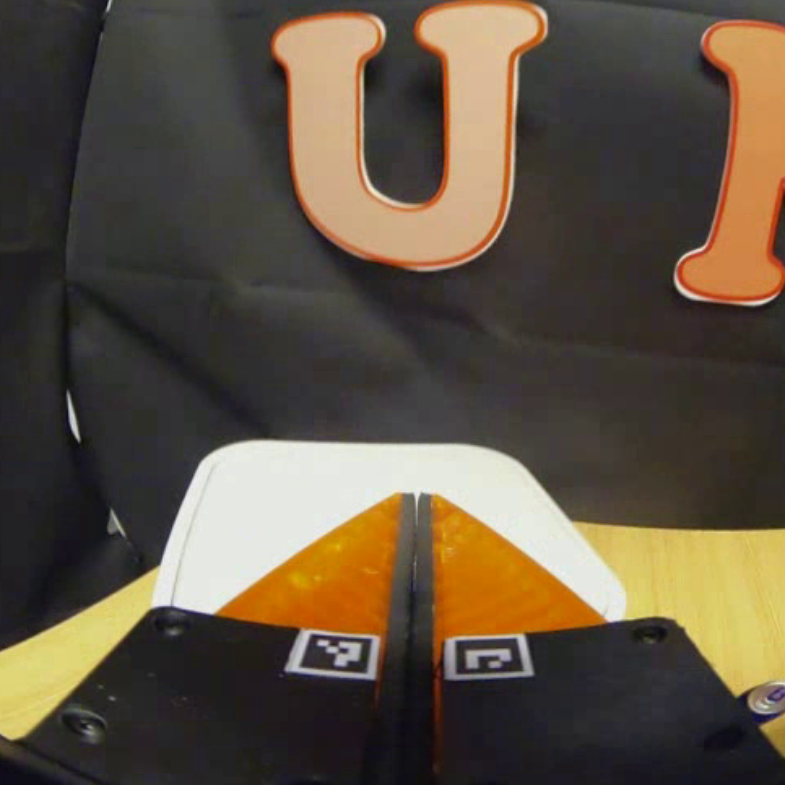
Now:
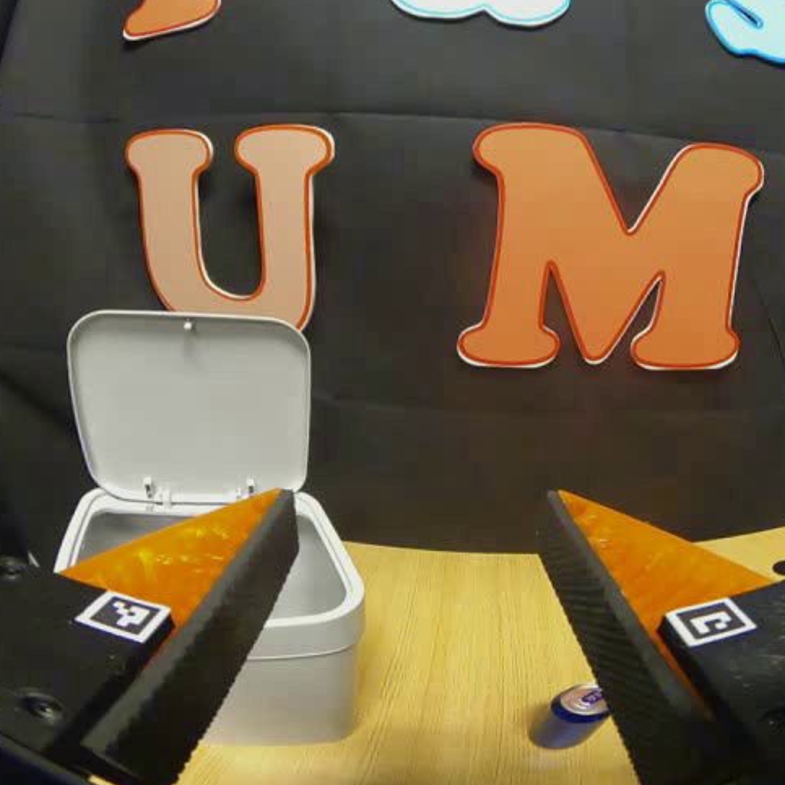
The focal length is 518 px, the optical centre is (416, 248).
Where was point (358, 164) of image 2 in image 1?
[564, 54]
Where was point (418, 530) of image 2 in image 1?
[584, 499]
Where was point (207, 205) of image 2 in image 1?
[373, 99]
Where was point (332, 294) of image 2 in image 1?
[527, 205]
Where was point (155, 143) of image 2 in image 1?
[310, 30]
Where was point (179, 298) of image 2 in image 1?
[329, 210]
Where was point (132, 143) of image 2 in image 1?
[281, 33]
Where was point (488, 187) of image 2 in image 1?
[717, 87]
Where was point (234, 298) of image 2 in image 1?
[402, 207]
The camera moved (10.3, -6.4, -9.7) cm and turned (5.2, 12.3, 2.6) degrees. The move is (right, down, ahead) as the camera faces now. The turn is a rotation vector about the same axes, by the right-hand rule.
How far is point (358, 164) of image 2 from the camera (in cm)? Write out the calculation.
In image 1: (564, 54)
Lens distortion: too large to triangulate
Depth by eye ≈ 60.8 cm
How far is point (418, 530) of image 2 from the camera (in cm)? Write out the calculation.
In image 1: (584, 499)
Lens distortion: too large to triangulate
Depth by eye ≈ 64.3 cm
